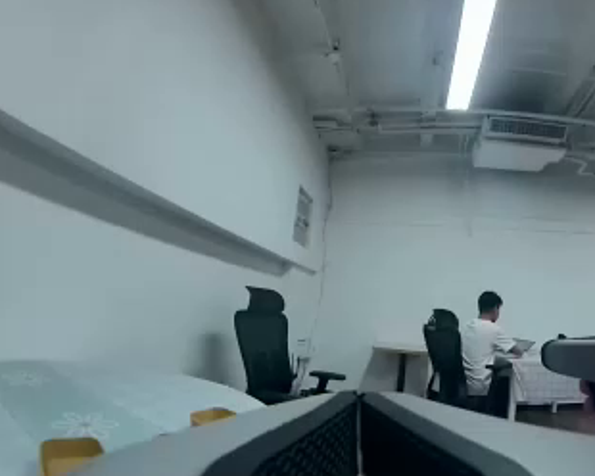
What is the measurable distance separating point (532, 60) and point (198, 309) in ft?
11.364

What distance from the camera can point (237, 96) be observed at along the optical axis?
1853mm

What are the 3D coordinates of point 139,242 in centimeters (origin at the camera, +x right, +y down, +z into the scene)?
(-79.0, 1.9, 141.1)

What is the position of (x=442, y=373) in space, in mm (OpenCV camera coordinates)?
(1063, 1033, 1871)

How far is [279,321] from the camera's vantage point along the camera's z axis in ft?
6.486

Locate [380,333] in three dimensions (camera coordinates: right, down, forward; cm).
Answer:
(93.3, 109.6, 311.4)

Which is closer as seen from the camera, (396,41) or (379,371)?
(396,41)

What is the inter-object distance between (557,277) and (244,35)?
3988 millimetres

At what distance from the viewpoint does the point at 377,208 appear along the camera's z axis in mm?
3566

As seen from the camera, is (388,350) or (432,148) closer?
(388,350)

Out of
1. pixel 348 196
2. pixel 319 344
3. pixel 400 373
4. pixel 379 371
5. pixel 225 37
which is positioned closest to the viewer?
pixel 225 37

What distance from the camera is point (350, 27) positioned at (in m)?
2.136

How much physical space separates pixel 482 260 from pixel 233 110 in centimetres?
301.2

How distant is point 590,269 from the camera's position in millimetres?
2419

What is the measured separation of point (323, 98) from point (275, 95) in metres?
0.770

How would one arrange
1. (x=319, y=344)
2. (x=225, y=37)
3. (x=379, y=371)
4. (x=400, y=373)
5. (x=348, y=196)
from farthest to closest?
(x=348, y=196) > (x=319, y=344) > (x=379, y=371) > (x=400, y=373) > (x=225, y=37)

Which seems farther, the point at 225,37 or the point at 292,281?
the point at 292,281

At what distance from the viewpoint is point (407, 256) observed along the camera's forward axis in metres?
3.265

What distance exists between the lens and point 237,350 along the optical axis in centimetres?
222.0

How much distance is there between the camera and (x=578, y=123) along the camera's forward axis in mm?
2134

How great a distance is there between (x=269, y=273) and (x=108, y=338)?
162.4 cm

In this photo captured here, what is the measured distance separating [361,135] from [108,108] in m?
3.031

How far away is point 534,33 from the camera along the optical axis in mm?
1640
